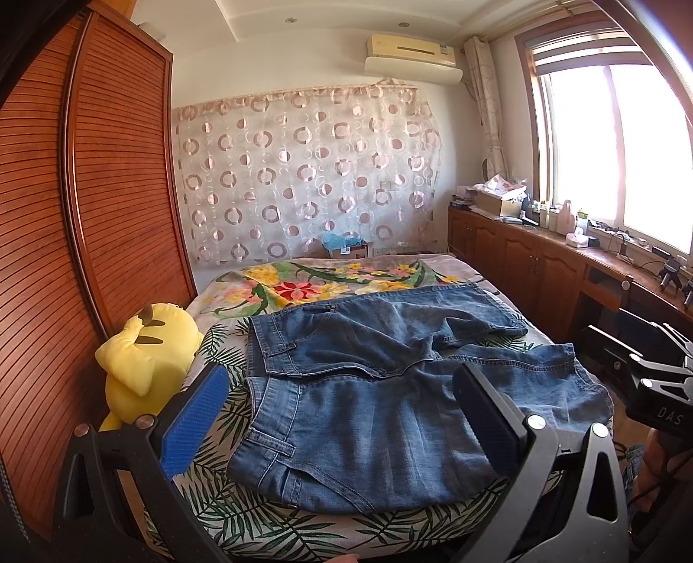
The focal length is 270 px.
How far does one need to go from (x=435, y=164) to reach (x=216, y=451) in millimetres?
2383

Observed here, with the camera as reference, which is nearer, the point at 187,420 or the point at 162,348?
the point at 187,420

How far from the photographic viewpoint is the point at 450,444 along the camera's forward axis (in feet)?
0.802

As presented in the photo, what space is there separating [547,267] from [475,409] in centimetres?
159.6

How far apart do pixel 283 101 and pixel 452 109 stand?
57.50 inches

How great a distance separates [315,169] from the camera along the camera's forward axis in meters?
1.967

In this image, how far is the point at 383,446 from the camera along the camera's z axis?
25.7 centimetres

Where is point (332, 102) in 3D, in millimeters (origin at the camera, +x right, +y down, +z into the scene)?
(-57, -1496, 1751)

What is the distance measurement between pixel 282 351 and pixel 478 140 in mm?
2564

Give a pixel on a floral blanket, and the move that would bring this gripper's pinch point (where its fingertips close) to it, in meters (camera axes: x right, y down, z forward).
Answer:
(325,286), offset (-0.069, -0.058, 1.194)

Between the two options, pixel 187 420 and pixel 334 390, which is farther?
pixel 334 390

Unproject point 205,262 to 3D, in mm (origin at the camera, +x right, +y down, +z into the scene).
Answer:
(-1170, -249, 2137)

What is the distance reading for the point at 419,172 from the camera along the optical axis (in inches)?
79.83

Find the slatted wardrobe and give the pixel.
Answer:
[87, 217]

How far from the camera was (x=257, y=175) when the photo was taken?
6.275 feet

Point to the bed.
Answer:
[303, 524]

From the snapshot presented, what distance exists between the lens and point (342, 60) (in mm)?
1598

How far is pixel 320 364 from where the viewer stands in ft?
1.223

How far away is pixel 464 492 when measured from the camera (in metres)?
0.190

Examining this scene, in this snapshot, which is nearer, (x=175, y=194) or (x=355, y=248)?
(x=175, y=194)

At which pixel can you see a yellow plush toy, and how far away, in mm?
(143, 360), 480 mm
